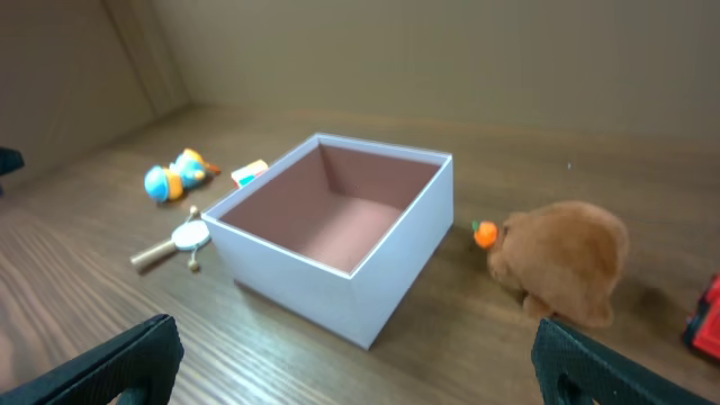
Relative to the short wooden handle, the brown plush is on the right in the image.
the depth move for the brown plush to reach the short wooden handle, relative to the camera, is farther
